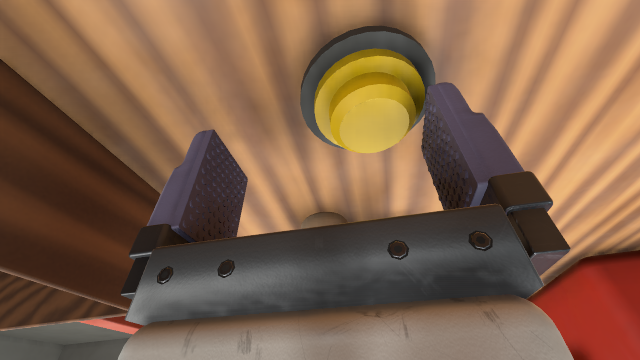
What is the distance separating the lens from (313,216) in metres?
0.230

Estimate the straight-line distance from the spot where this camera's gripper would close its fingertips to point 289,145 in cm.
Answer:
4.6

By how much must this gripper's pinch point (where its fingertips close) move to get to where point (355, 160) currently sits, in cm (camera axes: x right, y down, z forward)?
(2.3, 0.6, 5.5)

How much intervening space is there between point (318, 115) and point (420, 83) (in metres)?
0.050

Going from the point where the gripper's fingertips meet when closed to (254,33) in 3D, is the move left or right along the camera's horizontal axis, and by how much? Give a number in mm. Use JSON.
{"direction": "left", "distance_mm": 31}

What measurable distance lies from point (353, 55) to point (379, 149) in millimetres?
45

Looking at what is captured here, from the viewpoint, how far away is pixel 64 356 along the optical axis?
4525mm

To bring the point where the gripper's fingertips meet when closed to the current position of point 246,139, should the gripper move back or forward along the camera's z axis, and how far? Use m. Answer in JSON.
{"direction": "forward", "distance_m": 0.036}

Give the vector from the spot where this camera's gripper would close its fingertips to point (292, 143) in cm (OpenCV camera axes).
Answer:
(-1.9, -0.4, 4.0)

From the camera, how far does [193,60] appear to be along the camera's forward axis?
12.6 cm

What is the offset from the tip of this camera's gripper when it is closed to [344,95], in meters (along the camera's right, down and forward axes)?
(0.009, -0.017, -0.015)

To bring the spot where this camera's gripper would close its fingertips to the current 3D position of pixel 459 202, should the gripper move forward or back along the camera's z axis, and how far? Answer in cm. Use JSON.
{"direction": "back", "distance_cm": 3.8}

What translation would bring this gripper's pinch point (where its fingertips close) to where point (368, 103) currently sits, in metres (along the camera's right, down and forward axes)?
(0.019, -0.013, -0.018)

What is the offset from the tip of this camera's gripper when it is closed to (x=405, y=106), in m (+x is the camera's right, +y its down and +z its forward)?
(0.036, -0.012, -0.015)

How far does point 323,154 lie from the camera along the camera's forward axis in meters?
0.179

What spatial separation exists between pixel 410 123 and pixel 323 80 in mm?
45

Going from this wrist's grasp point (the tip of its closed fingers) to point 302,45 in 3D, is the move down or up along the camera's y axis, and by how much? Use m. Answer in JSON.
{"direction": "up", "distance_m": 0.043}

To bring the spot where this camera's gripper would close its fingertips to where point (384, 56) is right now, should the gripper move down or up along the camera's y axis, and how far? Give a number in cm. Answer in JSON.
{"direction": "up", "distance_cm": 3.2}

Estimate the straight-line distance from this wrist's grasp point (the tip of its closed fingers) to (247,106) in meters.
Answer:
0.050

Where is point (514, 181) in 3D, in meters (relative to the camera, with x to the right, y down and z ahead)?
(0.052, 0.000, 0.071)
